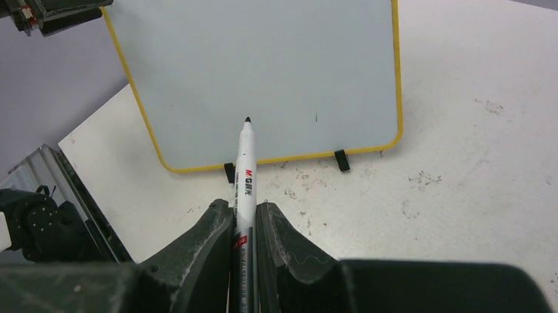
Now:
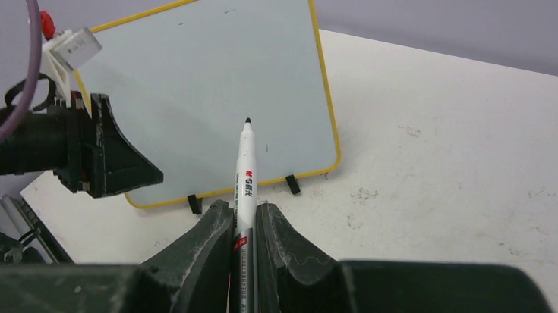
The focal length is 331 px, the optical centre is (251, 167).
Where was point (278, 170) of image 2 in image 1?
[326, 143]
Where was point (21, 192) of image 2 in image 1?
[59, 144]
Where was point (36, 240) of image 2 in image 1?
[73, 194]
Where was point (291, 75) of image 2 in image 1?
[354, 32]
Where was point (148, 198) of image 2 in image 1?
[182, 162]
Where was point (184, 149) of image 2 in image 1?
[223, 113]
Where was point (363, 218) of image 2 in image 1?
[421, 207]
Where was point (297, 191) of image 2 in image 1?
[346, 168]
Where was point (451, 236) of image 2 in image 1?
[529, 240]
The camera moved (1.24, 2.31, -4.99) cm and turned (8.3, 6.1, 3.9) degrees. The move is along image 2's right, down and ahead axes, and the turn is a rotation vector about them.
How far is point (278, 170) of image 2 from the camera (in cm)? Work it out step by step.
In image 1: (326, 143)
Lens distortion: small
With the camera's turn undone = (326, 143) rotated by (-8.3, -6.1, -3.9) degrees = (289, 187)
Parallax in y = 187 − 170 = 17 px
Pixels from centre = 187 − 167 = 20 px
Depth = (focal length × move down − pixels from centre × move ahead) ÷ parallax = (331 × 2.31 − 20 × (-4.99)) ÷ 17 = (764.61 − (-99.8)) ÷ 17 = 864.41 ÷ 17 = 50.8 cm
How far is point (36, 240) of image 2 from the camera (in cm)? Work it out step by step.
In image 1: (73, 194)
Lens distortion: small
With the camera's turn undone = (73, 194) rotated by (-8.3, -6.1, -3.9) degrees = (23, 261)
Parallax in y = 261 − 240 = 21 px
Pixels from centre = 261 − 167 = 94 px
Depth = (focal length × move down − pixels from centre × move ahead) ÷ parallax = (331 × 2.31 − 94 × (-4.99)) ÷ 21 = (764.61 − (-469.06)) ÷ 21 = 1233.67 ÷ 21 = 58.7 cm
